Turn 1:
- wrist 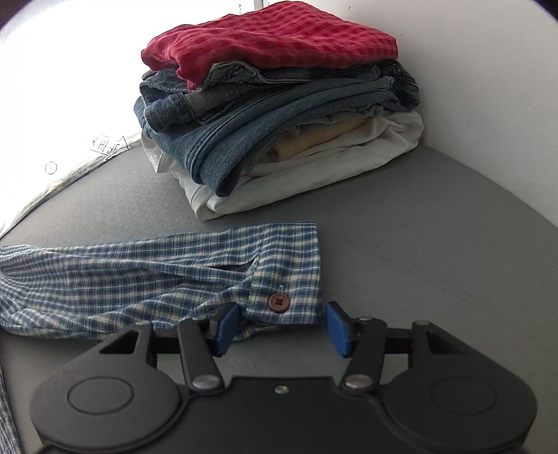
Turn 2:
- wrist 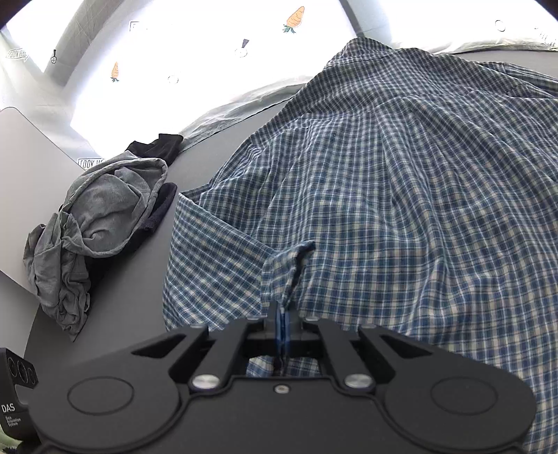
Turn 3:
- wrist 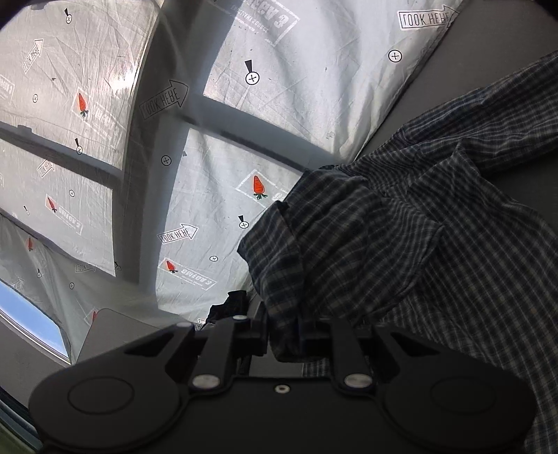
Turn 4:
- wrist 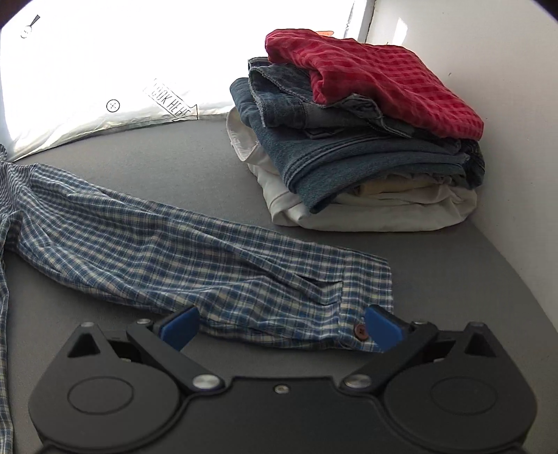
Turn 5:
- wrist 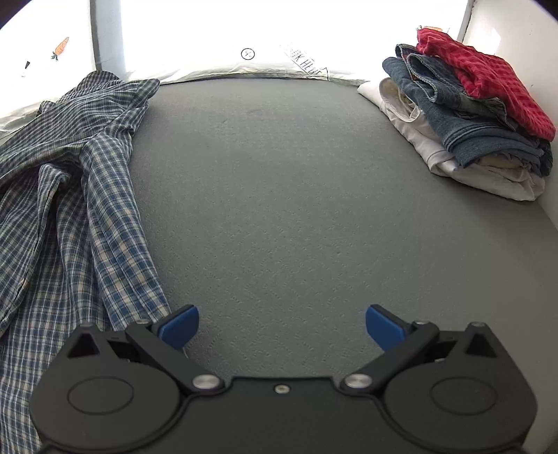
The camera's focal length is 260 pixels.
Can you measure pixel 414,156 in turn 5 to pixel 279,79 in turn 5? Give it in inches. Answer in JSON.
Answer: {"value_in": 13.3}
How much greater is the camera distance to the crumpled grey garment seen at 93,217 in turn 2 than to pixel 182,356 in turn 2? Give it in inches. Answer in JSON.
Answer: {"value_in": 13.7}
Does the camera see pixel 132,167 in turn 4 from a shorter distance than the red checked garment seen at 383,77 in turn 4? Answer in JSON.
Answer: {"value": false}
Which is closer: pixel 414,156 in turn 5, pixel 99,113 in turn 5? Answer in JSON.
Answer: {"value": "pixel 99,113 in turn 5"}
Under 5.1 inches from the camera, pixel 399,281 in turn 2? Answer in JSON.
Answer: {"value": false}
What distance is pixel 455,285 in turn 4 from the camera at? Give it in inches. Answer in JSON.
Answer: {"value_in": 9.9}
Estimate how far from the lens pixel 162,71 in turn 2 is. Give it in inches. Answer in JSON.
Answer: {"value_in": 19.5}
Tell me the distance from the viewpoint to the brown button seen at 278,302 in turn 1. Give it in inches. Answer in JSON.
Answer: {"value_in": 6.4}
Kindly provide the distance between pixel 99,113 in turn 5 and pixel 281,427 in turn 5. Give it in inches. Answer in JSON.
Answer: {"value_in": 14.7}
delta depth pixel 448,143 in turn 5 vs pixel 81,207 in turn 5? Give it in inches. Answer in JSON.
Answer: {"value_in": 3.3}
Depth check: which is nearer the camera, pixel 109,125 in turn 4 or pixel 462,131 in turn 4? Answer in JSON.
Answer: {"value": "pixel 462,131 in turn 4"}
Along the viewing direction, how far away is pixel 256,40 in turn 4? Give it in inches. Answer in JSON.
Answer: {"value_in": 16.4}
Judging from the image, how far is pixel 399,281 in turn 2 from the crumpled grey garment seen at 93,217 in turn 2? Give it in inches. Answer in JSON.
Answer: {"value_in": 20.7}
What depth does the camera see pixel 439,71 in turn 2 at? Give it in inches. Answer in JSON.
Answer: {"value_in": 11.7}
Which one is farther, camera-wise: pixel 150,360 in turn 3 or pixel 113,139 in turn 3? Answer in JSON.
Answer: {"value": "pixel 113,139 in turn 3"}
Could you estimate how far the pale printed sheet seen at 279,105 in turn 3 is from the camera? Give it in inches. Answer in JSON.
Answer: {"value_in": 19.2}
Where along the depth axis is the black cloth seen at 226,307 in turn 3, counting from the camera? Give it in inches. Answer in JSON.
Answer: {"value_in": 38.8}
